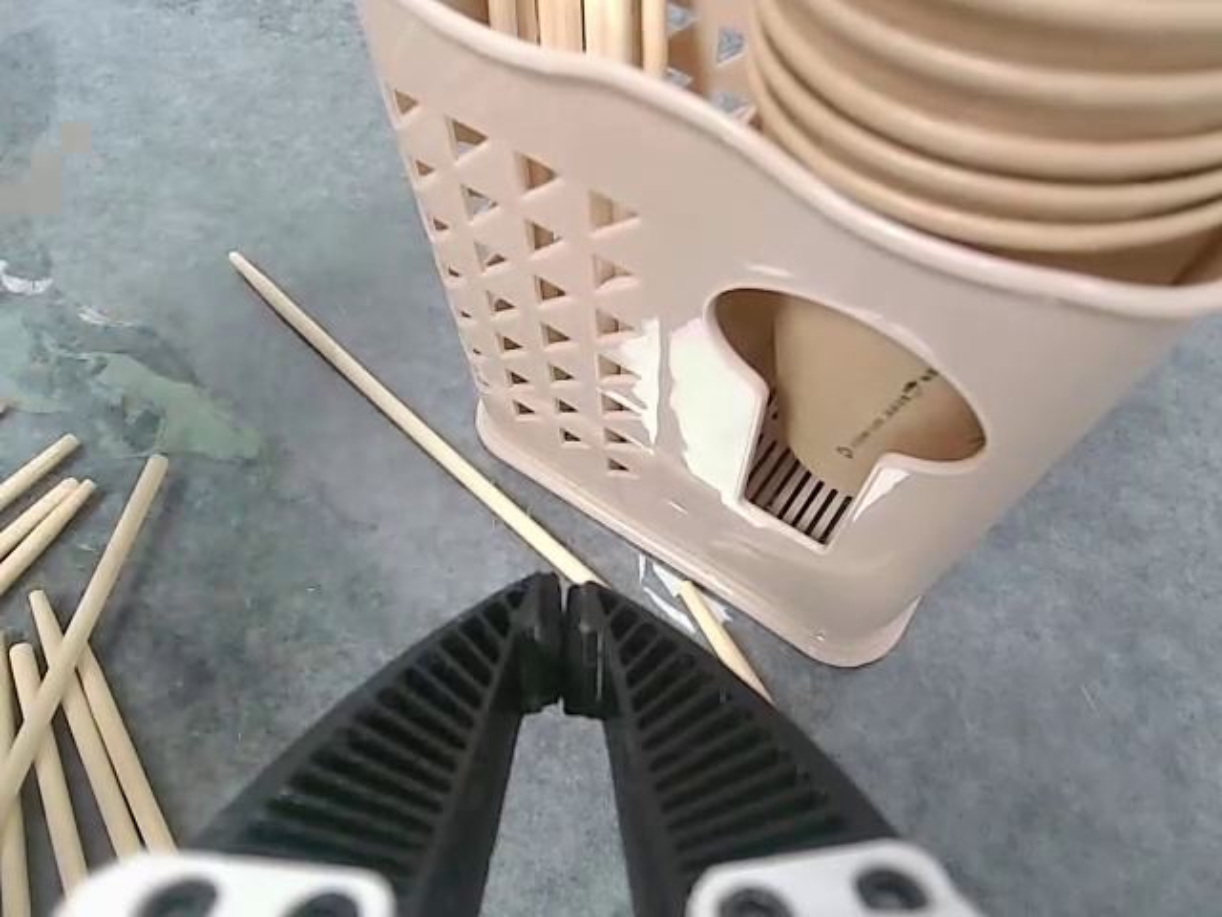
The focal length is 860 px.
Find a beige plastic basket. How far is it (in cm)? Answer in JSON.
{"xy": [617, 339], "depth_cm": 17.3}
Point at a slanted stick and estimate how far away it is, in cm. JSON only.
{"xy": [104, 784], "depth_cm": 22.2}
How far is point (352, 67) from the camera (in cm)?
35.8
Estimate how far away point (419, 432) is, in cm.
27.3
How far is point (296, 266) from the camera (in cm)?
30.8
